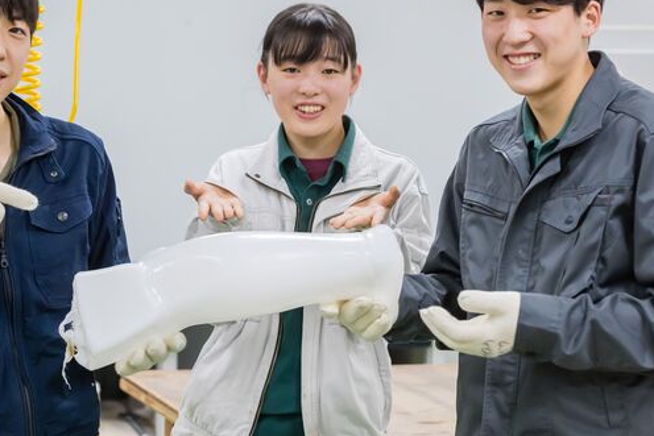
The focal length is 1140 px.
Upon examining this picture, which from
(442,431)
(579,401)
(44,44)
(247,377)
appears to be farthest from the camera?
(44,44)

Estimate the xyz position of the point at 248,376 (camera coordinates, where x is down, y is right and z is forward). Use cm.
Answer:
(25, -13, 183)

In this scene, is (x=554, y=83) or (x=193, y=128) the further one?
(x=193, y=128)

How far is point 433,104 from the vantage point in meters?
3.67

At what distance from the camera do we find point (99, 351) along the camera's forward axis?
1391 millimetres

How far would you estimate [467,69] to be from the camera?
3.70 meters

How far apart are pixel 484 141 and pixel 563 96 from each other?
0.15 meters

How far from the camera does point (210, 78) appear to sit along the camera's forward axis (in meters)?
3.43

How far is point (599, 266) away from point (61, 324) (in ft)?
2.34

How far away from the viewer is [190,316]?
1430 mm

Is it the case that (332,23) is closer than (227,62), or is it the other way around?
(332,23)

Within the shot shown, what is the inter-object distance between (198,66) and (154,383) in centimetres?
127

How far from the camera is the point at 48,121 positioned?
1653 millimetres

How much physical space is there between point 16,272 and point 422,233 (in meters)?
0.67

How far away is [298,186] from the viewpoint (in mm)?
1909

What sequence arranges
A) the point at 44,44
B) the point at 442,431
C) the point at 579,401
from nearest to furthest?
the point at 579,401 < the point at 442,431 < the point at 44,44

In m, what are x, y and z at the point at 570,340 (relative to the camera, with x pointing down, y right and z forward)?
(0.15, 0.29, 1.39)

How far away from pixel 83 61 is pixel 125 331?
6.69 ft

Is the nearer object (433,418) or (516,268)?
(516,268)

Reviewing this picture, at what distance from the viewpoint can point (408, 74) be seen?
12.0ft

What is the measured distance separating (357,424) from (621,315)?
0.58 meters

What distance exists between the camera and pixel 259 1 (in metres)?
3.47

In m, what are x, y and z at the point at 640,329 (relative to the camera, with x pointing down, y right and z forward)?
(0.14, 0.38, 1.39)
